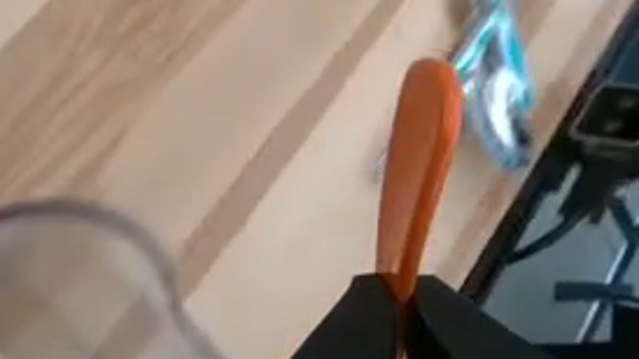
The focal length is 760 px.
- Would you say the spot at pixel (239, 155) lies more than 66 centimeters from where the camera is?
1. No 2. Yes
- 1
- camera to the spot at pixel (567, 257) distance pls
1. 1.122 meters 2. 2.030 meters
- 2
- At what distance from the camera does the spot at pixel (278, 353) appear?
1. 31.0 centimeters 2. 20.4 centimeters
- 1
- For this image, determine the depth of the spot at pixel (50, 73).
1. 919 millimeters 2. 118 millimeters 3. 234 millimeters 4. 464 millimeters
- 3
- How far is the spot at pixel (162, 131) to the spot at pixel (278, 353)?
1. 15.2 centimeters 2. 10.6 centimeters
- 2
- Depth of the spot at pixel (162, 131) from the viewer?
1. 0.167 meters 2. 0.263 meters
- 2
